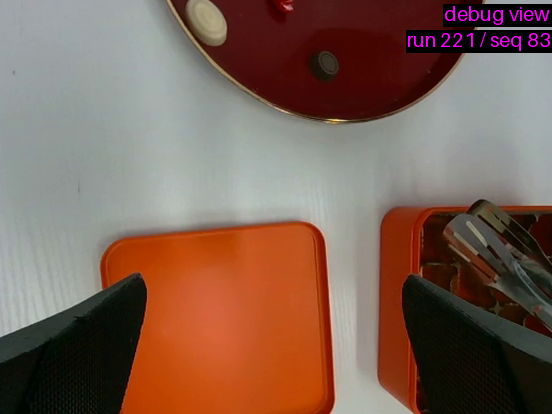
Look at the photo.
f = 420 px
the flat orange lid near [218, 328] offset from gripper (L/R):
2.0 inches to the left
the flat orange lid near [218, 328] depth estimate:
14.1 inches
